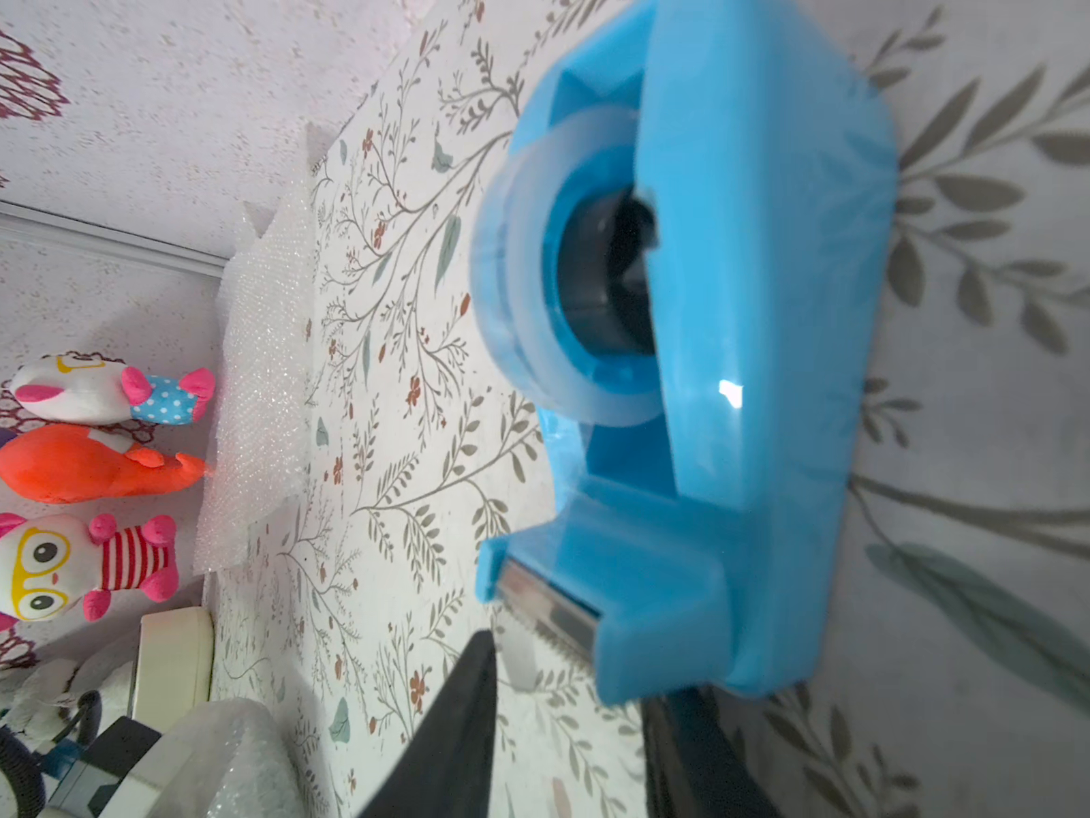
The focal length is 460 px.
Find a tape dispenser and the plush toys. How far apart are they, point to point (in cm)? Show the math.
Tape dispenser: at (755, 319), depth ~ 5.5 cm
Plush toys: at (82, 460), depth ~ 60.5 cm
Gap in the image plane ~ 67.2 cm
Depth gap = 60.5 - 5.5 = 55.0 cm
Straight-line distance = sqrt(gap in the image plane**2 + depth gap**2) = sqrt(67.2**2 + 55.0**2) = 86.8 cm
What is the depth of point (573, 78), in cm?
7.7
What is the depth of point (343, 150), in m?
0.336
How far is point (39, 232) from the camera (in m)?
0.647
